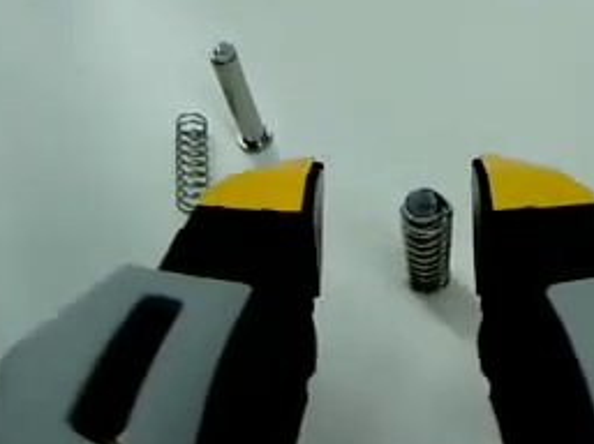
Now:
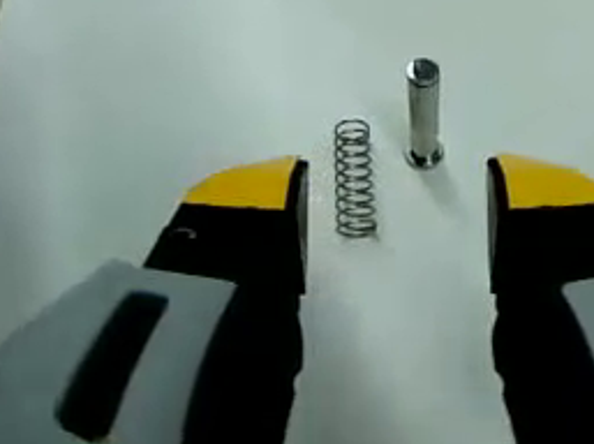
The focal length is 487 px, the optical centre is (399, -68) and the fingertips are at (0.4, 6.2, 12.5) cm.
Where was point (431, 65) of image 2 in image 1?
[228, 46]
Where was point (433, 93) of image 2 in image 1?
[235, 71]
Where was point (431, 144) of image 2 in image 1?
[258, 128]
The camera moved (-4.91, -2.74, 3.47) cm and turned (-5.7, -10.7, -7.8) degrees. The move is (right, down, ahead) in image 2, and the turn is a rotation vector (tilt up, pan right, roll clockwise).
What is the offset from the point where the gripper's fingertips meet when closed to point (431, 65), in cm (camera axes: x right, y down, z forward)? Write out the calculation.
Match in image 1: (228, 46)
Lens distortion: too large to triangulate
Estimated depth: about 16.7 cm
Right of the camera = (x - centre x) * depth / focal length = (431 - 399) * 16.7 / 487 = 1.1 cm
Down from the camera = (y - centre y) * depth / focal length = (65 - (-68)) * 16.7 / 487 = 4.6 cm
From the fingertips = (right, down, depth) - fingertips = (1.1, 4.6, 16.7) - (0.4, 6.2, 12.5) = (0.7, -1.6, 4.2) cm
Would the fingertips close on that exact spot? no
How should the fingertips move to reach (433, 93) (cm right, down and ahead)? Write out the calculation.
Match in image 1: (235, 71)
Lens distortion: too large to triangulate
Estimated depth: about 16.6 cm
Right of the camera: about 1.2 cm
Down from the camera: about 5.7 cm
From the fingertips = (right, down, depth) - fingertips = (1.2, 5.7, 16.6) - (0.4, 6.2, 12.5) = (0.8, -0.5, 4.1) cm
Would the fingertips close on that exact spot? no
